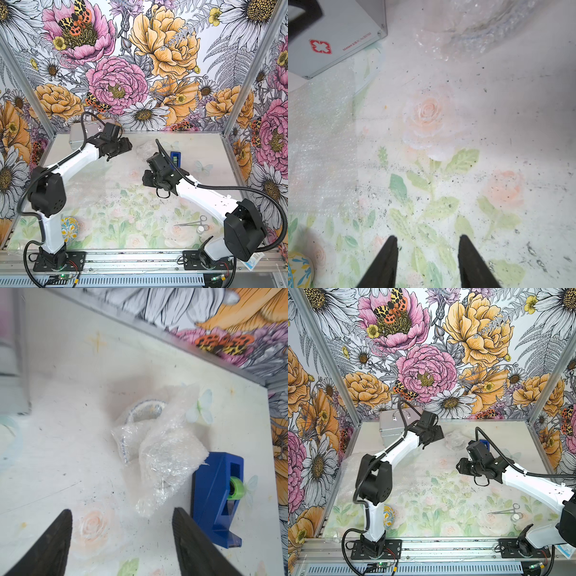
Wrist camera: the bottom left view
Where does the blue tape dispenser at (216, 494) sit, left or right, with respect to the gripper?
Right.
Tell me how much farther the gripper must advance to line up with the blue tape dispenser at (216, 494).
Roughly 13.6 centimetres.
